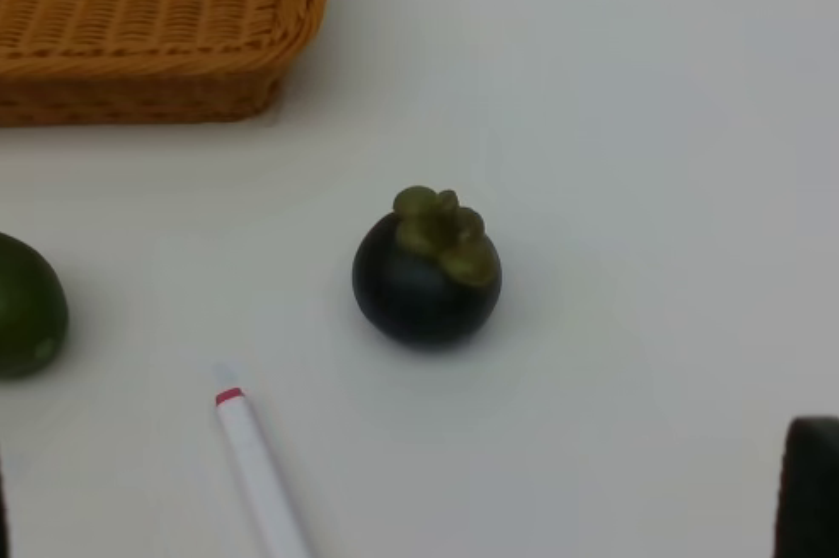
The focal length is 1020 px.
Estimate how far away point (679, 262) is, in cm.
45.9
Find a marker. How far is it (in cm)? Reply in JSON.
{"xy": [286, 550], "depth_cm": 36.8}
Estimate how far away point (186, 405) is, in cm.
42.7
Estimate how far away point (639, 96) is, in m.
0.532
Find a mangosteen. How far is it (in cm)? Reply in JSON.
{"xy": [426, 264], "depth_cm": 40.3}
